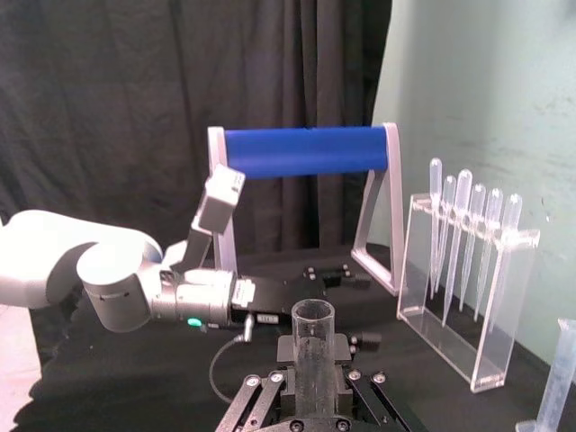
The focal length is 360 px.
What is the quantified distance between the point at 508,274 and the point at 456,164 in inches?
26.68

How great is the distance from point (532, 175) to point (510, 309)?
49.0 centimetres

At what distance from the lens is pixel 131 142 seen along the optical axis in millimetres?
1127

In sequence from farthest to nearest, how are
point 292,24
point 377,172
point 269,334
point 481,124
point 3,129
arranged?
point 3,129 > point 292,24 > point 481,124 > point 377,172 > point 269,334

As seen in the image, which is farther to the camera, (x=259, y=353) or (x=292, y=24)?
(x=292, y=24)

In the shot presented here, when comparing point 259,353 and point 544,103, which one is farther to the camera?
point 544,103

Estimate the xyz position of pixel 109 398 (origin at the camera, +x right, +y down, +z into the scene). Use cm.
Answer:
(-20.7, 20.1, 39.8)

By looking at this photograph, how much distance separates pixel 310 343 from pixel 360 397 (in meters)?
0.029

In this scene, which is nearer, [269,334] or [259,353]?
[259,353]

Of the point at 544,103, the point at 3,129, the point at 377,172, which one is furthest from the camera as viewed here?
the point at 3,129

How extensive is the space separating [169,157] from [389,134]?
31.88 inches

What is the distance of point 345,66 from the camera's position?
831 mm

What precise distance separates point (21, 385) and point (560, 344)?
63.76 inches

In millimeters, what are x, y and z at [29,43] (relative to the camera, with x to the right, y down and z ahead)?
(-748, -509, 1004)

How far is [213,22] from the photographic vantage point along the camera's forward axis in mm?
1051

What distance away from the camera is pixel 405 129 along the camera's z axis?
119.4 cm

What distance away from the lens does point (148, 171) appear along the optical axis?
1162 mm

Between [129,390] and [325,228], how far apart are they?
63.2cm

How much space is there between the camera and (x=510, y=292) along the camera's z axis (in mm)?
372

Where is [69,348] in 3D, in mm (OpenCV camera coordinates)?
(-302, 173, 478)

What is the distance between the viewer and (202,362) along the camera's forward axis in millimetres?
454

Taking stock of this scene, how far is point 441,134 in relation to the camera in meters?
1.018

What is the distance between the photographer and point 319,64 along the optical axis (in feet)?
2.760
